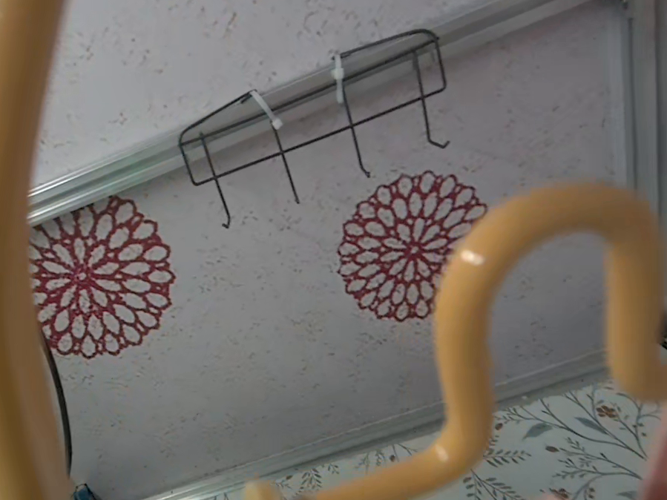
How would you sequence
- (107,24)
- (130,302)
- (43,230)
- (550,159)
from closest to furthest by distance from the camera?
(107,24) < (43,230) < (130,302) < (550,159)

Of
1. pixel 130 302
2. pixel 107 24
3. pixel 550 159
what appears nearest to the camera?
pixel 107 24

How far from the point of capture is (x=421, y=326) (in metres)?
0.642

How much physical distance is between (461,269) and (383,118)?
456mm

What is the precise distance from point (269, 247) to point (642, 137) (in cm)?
38.4

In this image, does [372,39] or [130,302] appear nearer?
[372,39]

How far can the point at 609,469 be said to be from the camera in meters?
0.519

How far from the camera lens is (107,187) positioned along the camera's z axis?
46.4cm

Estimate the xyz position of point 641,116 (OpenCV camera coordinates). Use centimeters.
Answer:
(28.8, -12.1, 57.2)

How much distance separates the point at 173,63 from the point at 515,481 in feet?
1.629

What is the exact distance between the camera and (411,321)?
63.7 cm

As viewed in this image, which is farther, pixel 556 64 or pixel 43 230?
pixel 556 64

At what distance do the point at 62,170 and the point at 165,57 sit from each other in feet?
0.499

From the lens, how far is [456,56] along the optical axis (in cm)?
52.2

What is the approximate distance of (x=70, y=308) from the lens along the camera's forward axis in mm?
529

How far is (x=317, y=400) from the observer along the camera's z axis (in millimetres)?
653

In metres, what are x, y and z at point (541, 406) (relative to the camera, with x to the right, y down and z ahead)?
(0.210, 0.156, 0.594)

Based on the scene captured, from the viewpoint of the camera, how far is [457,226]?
0.602m

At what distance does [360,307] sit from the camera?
24.22 inches

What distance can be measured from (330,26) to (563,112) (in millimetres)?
255

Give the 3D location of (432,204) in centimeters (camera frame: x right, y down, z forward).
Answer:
(9.9, -4.6, 58.3)

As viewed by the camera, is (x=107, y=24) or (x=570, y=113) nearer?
(x=107, y=24)

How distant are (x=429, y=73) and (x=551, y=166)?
0.589 feet
